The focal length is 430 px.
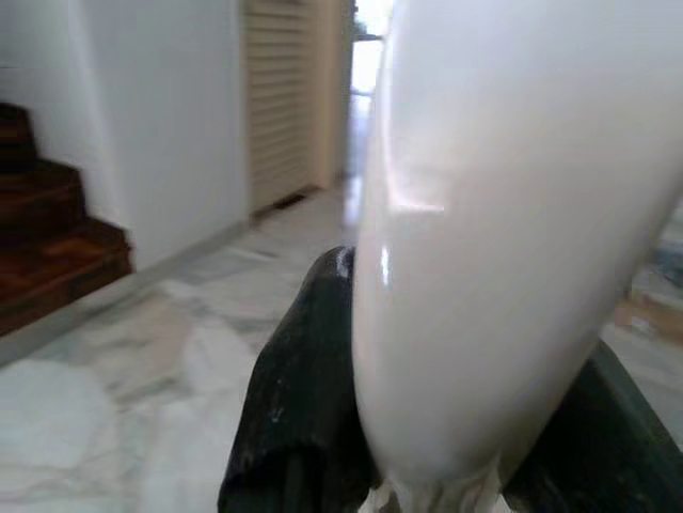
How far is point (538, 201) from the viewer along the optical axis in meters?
0.055

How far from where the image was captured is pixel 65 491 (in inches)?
34.31

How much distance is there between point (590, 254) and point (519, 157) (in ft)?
0.054

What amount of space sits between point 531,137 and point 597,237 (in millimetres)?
16

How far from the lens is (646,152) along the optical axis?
52mm

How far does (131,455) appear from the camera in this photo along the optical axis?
930mm

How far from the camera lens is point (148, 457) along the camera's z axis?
929 mm

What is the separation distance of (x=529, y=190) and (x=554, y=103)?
1.1 cm

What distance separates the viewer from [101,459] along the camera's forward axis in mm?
923

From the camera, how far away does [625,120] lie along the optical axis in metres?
0.052

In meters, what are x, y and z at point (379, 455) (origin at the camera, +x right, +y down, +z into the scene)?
(0.005, 0.028, 0.059)

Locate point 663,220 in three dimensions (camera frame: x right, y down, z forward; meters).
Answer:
(0.044, -0.004, 0.059)

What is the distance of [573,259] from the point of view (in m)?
0.057

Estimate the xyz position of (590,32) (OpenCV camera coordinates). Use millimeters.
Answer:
(29, -25, 50)

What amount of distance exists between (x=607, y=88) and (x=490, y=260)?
0.080 feet

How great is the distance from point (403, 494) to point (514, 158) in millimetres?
49

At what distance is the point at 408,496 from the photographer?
0.207ft
